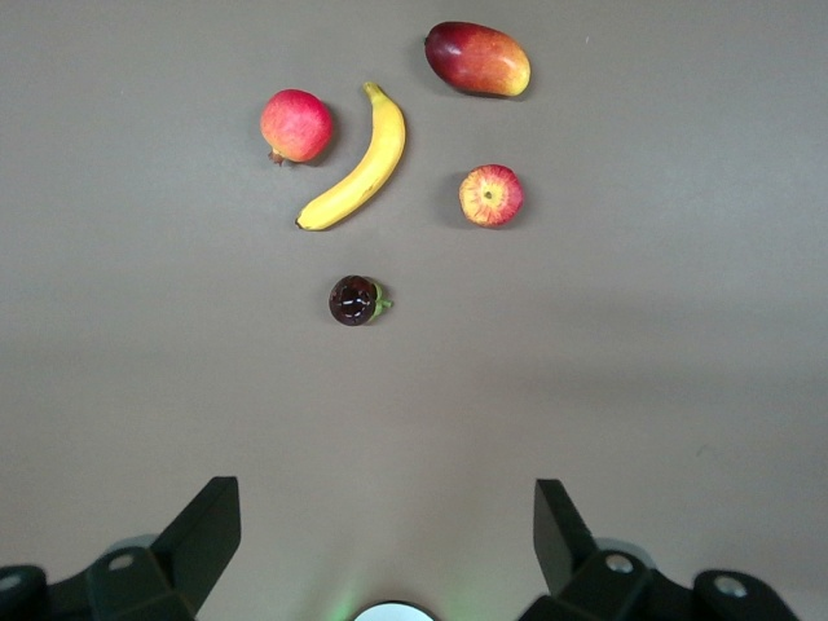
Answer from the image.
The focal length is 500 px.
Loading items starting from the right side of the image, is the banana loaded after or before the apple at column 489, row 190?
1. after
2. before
1
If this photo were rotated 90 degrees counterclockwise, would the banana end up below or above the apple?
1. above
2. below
2
